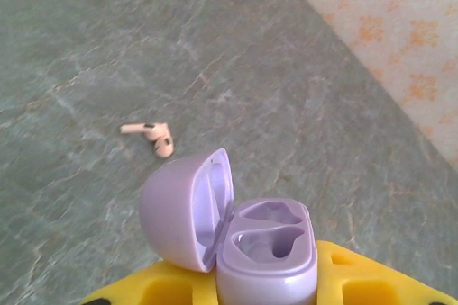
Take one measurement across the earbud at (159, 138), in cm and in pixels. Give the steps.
Physical size ~ 3.3 cm
Edges: (136, 123), (173, 147)
Size in the image = sqrt((173 - 136)**2 + (147 - 123)**2) = 44 px
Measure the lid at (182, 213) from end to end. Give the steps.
Physical size ~ 2.3 cm
Edges: (167, 260), (201, 155)
Size in the image = sqrt((201 - 167)**2 + (260 - 155)**2) = 110 px
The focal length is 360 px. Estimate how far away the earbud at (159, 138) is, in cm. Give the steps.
Distance from the camera = focal length * physical size / size in the image = 360 * 3.3 / 44 = 27.0 cm
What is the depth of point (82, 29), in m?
0.30
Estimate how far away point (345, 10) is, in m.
0.67
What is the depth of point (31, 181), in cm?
21.0
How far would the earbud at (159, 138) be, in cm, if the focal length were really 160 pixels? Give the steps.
Distance from the camera = focal length * physical size / size in the image = 160 * 3.3 / 44 = 12.0 cm
